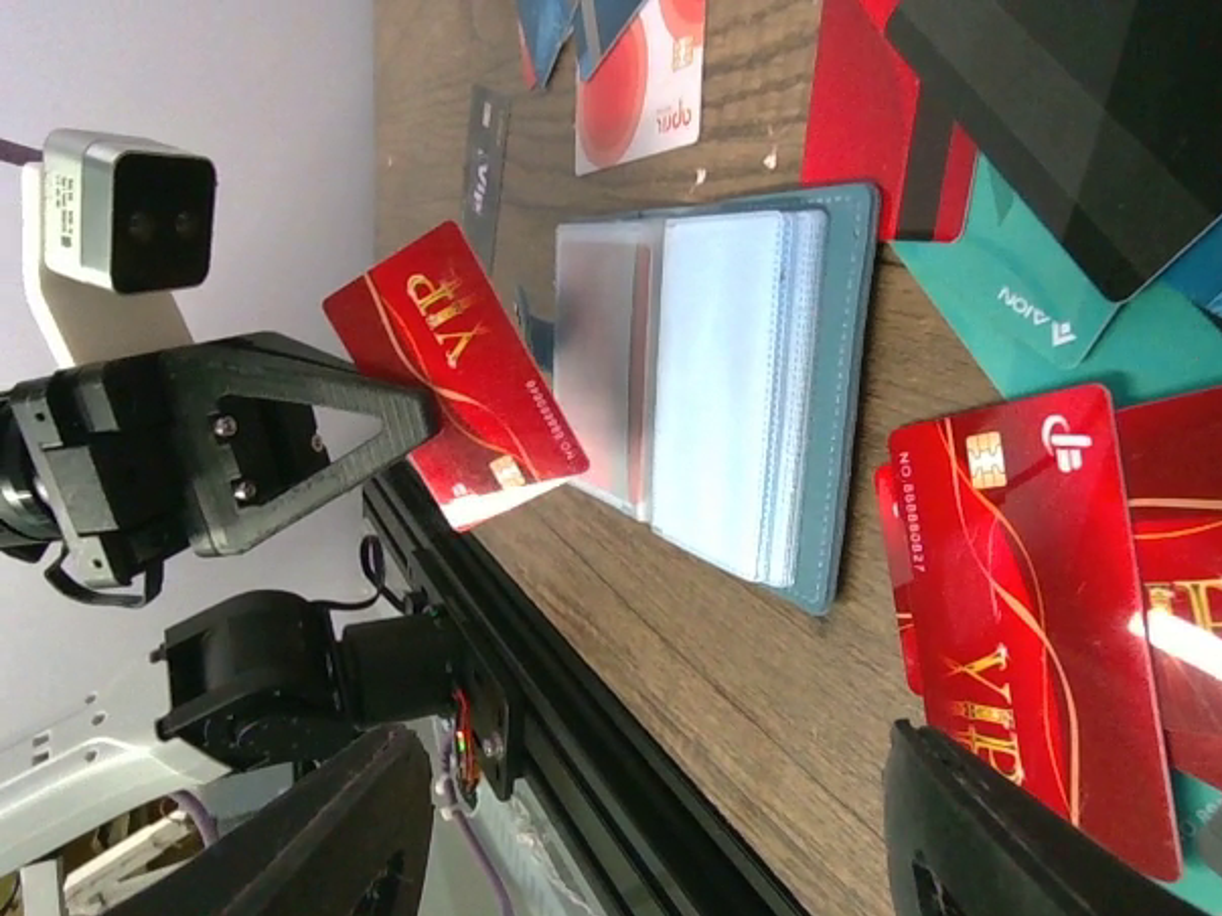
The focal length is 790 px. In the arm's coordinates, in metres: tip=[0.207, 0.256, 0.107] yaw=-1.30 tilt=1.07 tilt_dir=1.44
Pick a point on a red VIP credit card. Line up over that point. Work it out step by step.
Red VIP credit card: pixel (876, 130)
Going straight down, the gripper lands at: (1098, 656)
Offset right in the image: about -0.055 m
Offset up in the image: about 0.106 m
Image right, in the arm's axes = (cos(yaw), sin(yaw)) = (cos(-1.30), sin(-1.30)) = (0.267, -0.964)
Image up, in the arm's axes = (-sin(yaw), cos(yaw)) = (0.964, 0.267)
Move = offset right * image right + offset up * image up = -0.055 * (0.267, -0.964) + 0.106 * (0.964, 0.267) = (0.087, 0.081) m
Goal = tip + move = (0.207, 0.256) + (0.087, 0.081) = (0.294, 0.337) m
Length of the move = sqrt(0.087^2 + 0.081^2) = 0.119 m
Lined up before the move (within 0.02 m)? 0.119 >= 0.02, so no
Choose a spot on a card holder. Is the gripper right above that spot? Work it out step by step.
Card holder: pixel (726, 304)
Going straight down, the gripper lands at: (1098, 656)
Offset right in the image: about -0.098 m
Offset up in the image: about 0.072 m
Image right, in the arm's axes = (cos(yaw), sin(yaw)) = (cos(-1.30), sin(-1.30)) = (0.267, -0.964)
Image up, in the arm's axes = (-sin(yaw), cos(yaw)) = (0.964, 0.267)
Move = offset right * image right + offset up * image up = -0.098 * (0.267, -0.964) + 0.072 * (0.964, 0.267) = (0.043, 0.114) m
Goal = tip + move = (0.207, 0.256) + (0.043, 0.114) = (0.250, 0.370) m
Length of the move = sqrt(0.043^2 + 0.114^2) = 0.122 m
Lined up (within 0.02 m)? 0.122 >= 0.02, so no
